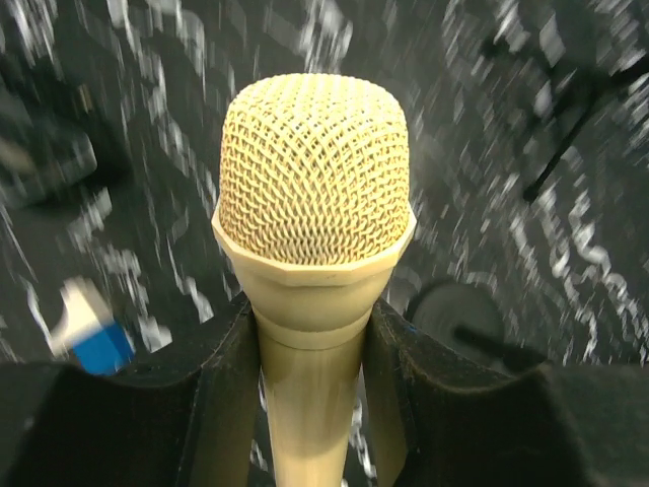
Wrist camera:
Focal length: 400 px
For pixel x=452, y=288 versus pixel x=316, y=133, the deeper object is pixel x=452, y=288.
A straight line from pixel x=316, y=133 to pixel x=526, y=37 would be 474 mm long.
The estimated distance from pixel x=38, y=446 to pixel x=452, y=288 is 432 mm.
The distance between the camera and pixel x=66, y=76 comes out to 366 mm.
The distance of pixel x=461, y=217 from pixel x=66, y=76 is about 416 mm.
